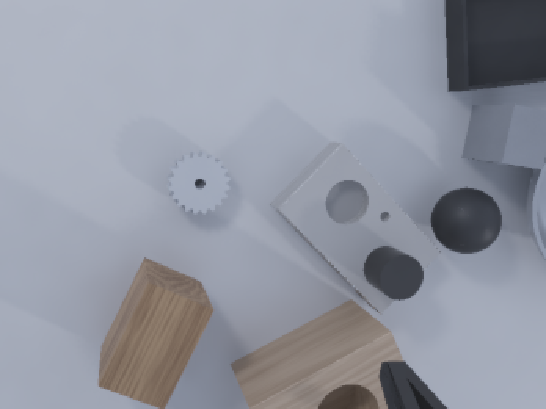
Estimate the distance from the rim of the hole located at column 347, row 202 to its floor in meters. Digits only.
0.008
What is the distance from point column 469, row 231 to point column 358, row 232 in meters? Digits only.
0.062
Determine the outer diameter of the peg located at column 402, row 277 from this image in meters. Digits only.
0.026
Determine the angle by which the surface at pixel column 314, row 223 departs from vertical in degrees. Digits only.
90
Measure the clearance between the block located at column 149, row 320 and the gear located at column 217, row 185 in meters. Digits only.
0.036
